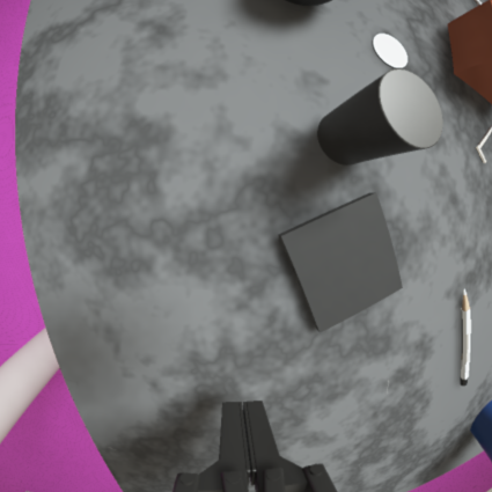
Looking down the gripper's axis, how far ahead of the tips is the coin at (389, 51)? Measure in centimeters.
2.9 cm

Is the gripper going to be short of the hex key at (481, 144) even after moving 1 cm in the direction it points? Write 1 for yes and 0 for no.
1

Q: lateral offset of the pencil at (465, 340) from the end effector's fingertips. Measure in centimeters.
Right: 17.0 cm

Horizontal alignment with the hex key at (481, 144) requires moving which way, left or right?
Right

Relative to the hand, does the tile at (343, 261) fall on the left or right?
Right

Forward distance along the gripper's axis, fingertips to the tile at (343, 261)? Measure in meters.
0.024 m

